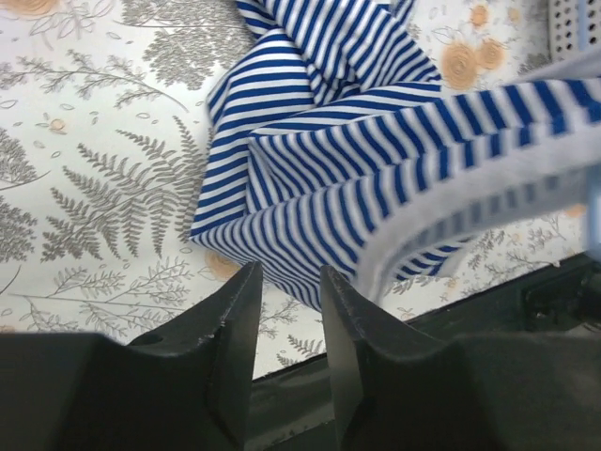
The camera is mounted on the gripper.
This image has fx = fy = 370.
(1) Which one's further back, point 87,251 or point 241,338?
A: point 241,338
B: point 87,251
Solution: B
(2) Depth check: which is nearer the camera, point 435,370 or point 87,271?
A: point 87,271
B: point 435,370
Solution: B
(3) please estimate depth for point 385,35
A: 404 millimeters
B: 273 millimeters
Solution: B
